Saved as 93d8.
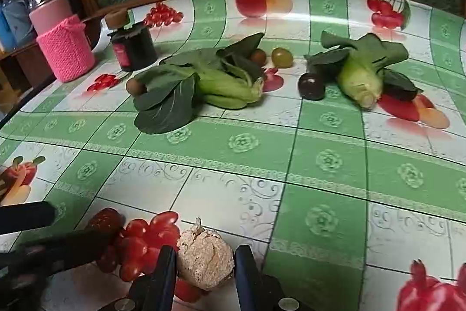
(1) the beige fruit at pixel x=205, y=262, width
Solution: 2.9cm.
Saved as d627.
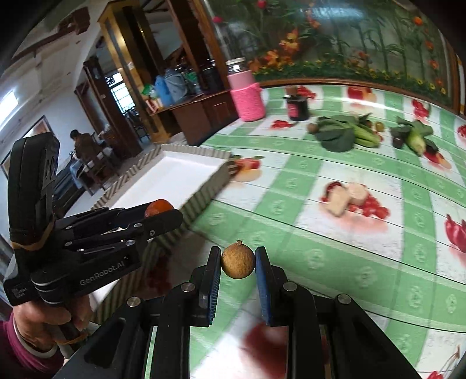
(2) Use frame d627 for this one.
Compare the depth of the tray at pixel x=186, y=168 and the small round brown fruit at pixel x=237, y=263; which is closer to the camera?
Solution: The small round brown fruit.
